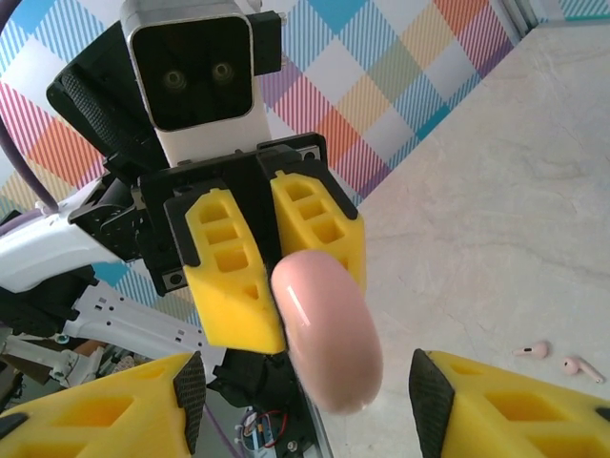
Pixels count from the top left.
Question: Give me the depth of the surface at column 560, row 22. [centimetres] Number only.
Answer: 66.0

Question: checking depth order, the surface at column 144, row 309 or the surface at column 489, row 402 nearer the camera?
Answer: surface at column 489, row 402

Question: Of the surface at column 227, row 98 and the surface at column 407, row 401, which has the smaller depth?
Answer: surface at column 227, row 98

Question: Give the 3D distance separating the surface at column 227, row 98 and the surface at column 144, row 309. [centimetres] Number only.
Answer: 43.0

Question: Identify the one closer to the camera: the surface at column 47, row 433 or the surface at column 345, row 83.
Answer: surface at column 47, row 433

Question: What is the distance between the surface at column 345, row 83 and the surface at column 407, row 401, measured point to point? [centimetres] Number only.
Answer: 55.8

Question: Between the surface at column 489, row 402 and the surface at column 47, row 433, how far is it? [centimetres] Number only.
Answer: 7.3

